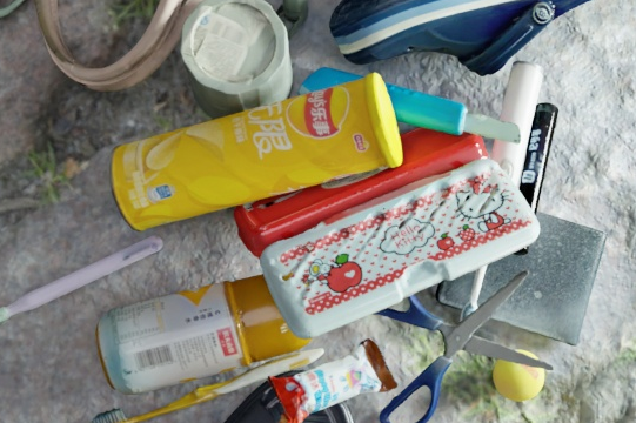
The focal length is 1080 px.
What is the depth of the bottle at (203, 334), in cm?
82.3
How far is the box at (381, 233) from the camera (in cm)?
81.1
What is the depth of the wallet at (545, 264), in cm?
87.1
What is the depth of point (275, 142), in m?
0.778
